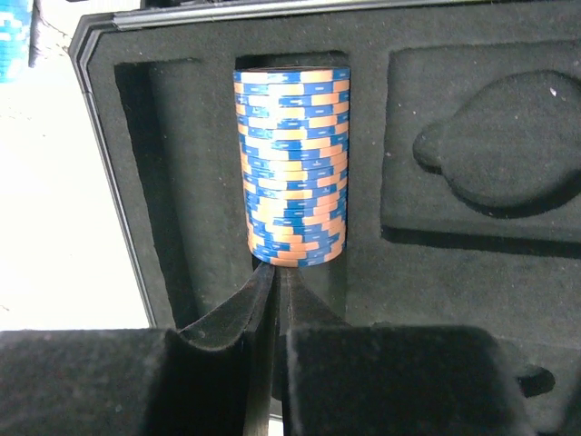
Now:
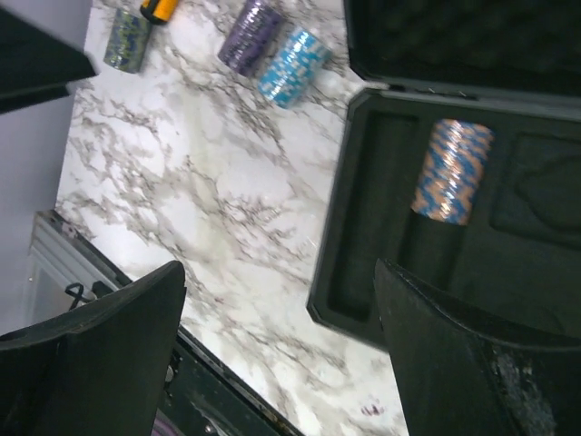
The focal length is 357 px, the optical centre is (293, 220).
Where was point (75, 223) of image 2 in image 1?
out of view
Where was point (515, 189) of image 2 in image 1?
[414, 160]
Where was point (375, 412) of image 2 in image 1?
out of view
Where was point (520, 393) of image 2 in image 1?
on the gripper
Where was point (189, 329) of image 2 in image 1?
hidden
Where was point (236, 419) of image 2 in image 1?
out of view
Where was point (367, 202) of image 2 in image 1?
[190, 218]
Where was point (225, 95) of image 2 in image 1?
out of view
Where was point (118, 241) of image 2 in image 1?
out of view
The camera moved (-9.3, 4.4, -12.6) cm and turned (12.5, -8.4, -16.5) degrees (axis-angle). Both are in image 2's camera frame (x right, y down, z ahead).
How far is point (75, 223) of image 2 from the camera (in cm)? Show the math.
Same point in image 1: out of view, so can't triangulate
Depth ≈ 58.5 cm
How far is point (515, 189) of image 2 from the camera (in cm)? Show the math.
Same point in image 1: (414, 160)
Lens distortion: small
Without the rotation = (414, 160) rotated by (-12.5, 8.4, 16.5) degrees = (477, 283)
Disparity in y = 283 - 189 = 94 px
Pixels from centre = 283 - 220 = 63 px
Depth = (focal length × move down - pixels from centre × move ahead) / disparity = (357 × 4.4 - 63 × (-12.6)) / 94 = (1570.8 - (-793.8)) / 94 = 2364.6 / 94 = 25.2 cm
